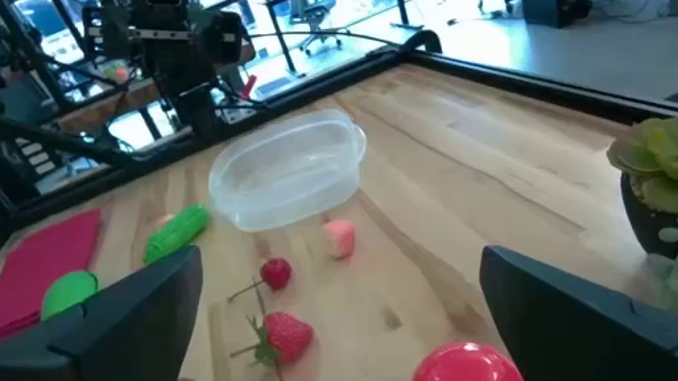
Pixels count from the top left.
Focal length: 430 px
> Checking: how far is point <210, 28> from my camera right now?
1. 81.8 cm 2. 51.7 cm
2
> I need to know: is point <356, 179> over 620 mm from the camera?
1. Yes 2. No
2
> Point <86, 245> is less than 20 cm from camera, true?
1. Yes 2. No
2
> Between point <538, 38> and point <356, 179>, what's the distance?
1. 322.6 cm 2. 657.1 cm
1
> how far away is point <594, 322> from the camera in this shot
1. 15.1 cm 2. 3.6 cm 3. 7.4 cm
3
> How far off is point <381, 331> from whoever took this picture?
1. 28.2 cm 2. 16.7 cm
1
